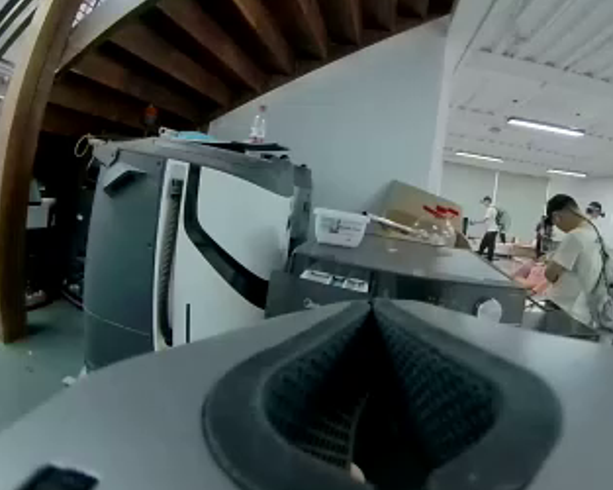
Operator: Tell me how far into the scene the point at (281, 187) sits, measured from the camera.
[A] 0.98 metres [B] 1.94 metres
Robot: A
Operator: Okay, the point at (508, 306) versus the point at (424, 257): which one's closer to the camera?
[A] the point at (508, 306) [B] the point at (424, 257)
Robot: A
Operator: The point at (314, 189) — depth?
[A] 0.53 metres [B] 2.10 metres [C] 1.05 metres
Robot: B
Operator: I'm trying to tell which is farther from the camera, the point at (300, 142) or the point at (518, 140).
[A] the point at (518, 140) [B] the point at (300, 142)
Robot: A
